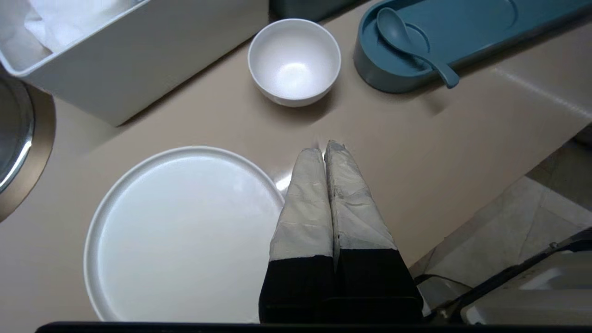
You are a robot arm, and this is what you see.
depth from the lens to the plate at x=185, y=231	37.1 cm
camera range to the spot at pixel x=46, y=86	28.1 cm
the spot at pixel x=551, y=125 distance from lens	42.9 cm
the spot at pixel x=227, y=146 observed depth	40.6 cm
